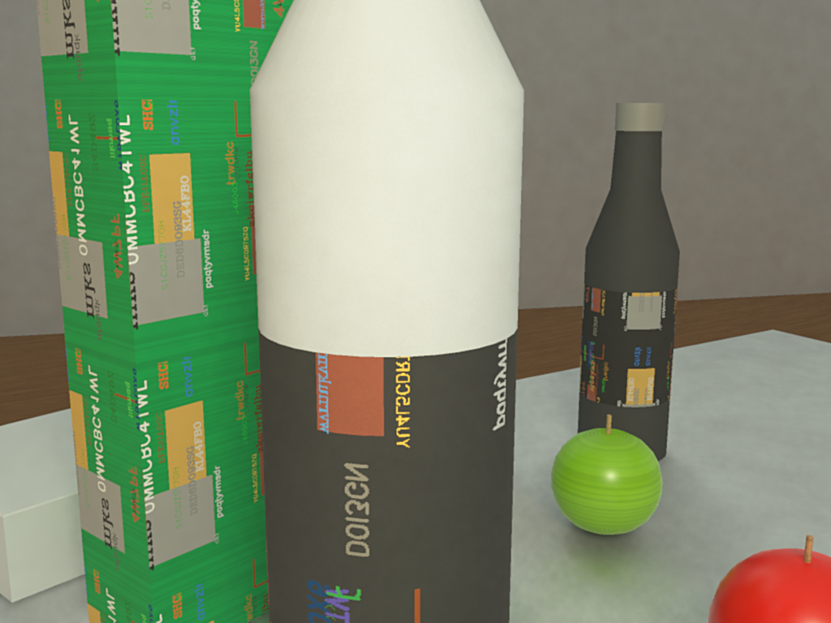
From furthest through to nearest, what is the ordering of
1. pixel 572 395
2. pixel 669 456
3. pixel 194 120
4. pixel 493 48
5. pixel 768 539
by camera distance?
pixel 572 395 > pixel 669 456 > pixel 768 539 > pixel 194 120 > pixel 493 48

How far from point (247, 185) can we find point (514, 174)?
135 mm

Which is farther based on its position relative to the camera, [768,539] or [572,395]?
[572,395]

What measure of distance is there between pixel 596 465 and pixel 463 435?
21.1 cm

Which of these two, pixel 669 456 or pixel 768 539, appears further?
pixel 669 456

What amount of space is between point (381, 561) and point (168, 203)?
158 mm

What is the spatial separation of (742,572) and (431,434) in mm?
152

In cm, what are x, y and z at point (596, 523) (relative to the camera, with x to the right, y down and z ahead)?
(9.5, 11.2, 47.5)

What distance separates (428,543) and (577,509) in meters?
0.213

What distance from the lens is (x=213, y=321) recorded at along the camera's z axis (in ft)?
1.209

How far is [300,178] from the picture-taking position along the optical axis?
0.263 metres

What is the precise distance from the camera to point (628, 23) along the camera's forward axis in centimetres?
394.9

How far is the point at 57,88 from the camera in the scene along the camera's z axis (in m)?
0.349

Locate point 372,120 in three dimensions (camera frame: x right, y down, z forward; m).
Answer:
(-0.012, -0.053, 0.253)

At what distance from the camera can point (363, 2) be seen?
258 mm

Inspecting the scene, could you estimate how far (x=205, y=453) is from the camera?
37.5 cm

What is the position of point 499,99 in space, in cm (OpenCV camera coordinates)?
(2.5, -6.3, 26.6)

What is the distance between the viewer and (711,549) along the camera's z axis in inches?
18.79

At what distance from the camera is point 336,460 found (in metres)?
0.277

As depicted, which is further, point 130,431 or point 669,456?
point 669,456

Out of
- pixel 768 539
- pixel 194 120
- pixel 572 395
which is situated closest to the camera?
pixel 194 120

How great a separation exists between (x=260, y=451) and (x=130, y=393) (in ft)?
0.230

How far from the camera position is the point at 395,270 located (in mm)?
262
